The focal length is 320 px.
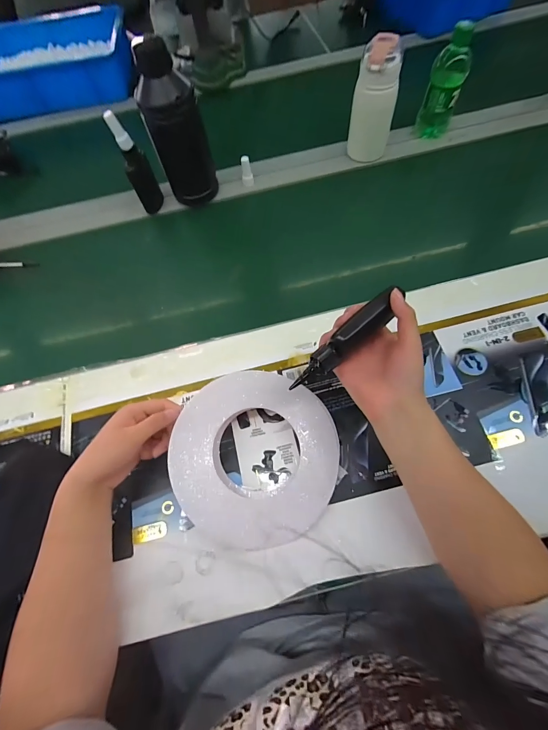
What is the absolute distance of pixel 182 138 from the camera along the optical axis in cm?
51.5

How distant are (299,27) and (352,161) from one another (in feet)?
1.930

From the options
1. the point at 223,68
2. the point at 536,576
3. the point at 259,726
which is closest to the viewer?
the point at 259,726

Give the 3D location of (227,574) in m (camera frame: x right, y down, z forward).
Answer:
(-0.053, 0.236, 0.360)

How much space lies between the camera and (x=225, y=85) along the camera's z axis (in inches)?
30.51

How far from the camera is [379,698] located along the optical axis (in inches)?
10.15

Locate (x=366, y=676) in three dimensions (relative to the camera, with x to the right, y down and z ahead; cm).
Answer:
(8.1, 27.1, 27.8)

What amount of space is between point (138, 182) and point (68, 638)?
627 mm

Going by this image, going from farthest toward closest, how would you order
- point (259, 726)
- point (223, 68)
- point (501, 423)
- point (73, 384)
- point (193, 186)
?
point (223, 68)
point (193, 186)
point (73, 384)
point (501, 423)
point (259, 726)

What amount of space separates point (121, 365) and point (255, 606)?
354 millimetres

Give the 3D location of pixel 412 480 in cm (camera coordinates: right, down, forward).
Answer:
(13.8, 11.5, 31.9)

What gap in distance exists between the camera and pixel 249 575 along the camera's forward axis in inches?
14.13

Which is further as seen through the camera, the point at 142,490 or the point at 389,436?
the point at 142,490

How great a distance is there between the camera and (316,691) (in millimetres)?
279

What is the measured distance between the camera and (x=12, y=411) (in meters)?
0.462

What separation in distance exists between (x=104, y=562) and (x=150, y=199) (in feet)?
1.883

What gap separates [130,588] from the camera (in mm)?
358

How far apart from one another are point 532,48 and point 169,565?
4.602 ft

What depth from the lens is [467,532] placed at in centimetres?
30.2

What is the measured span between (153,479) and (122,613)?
139 millimetres

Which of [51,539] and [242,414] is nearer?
[51,539]

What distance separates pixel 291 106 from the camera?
0.977 meters

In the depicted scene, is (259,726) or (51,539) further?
(51,539)
